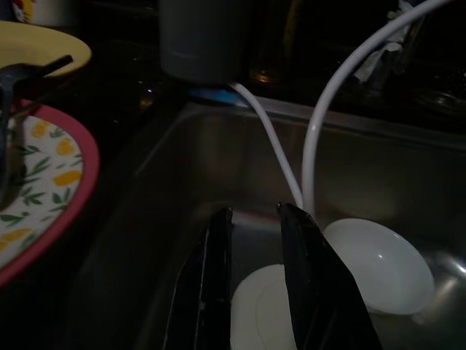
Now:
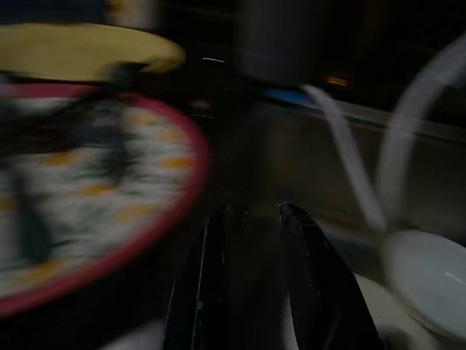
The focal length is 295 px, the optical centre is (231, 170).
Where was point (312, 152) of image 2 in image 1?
[245, 151]
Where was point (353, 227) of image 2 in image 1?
hidden
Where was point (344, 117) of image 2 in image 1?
[273, 113]
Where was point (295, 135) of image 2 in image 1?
[227, 134]
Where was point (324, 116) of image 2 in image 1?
[254, 113]
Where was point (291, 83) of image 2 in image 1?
[218, 82]
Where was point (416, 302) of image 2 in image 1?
hidden
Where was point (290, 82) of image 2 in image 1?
[217, 81]
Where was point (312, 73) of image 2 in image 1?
[238, 71]
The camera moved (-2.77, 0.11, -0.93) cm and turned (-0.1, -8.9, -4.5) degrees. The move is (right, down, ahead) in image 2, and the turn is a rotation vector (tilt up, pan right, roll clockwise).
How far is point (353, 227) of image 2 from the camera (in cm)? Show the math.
In image 1: hidden, so can't triangulate
Depth ≈ 43.2 cm
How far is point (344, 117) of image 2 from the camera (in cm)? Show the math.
In image 1: (273, 113)
Lens distortion: small
With the camera's turn undone = (273, 113) rotated by (0.1, 8.9, 4.5) degrees = (326, 116)
Shift in x = 326 - 344 = -18 px
Pixels from centre = 326 - 231 = 95 px
Depth = (focal length · move right - pixels from centre · move ahead) / shift = (295 · (-2.77) - 95 · (-0.93)) / (-18) = (-817.15 - (-88.35)) / (-18) = -728.8 / (-18) = 40.5 cm
